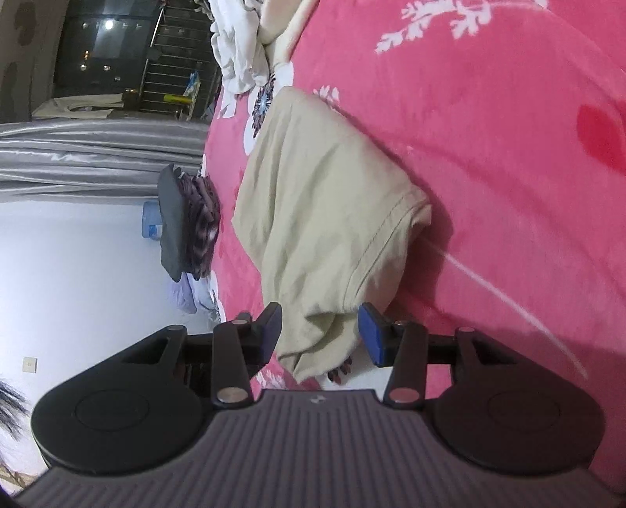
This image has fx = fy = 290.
Input: Is distance camera to the point at <333, 13> smaller than 5.3 inches?
Output: nope
Input: How far away from the viewer does the point at <461, 348> sit?
Output: ~3.0 inches
Input: Please estimate how far the point at <90, 361> lies from the point at <202, 218>.
Output: ~44.2 inches
Input: How far does the point at <526, 345> lie from the point of view of this shot?
Output: ~5.3 inches
